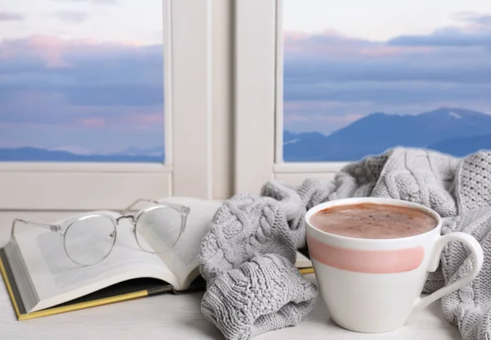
the eyeglass frame at [114, 221] z-depth: 83.7 cm
the eyeglass lens at [90, 239] vs the hot chocolate in cup farther: the eyeglass lens
width (the eyeglass lens at [90, 239]): 4.8 cm
width (the hot chocolate in cup): 9.5 cm
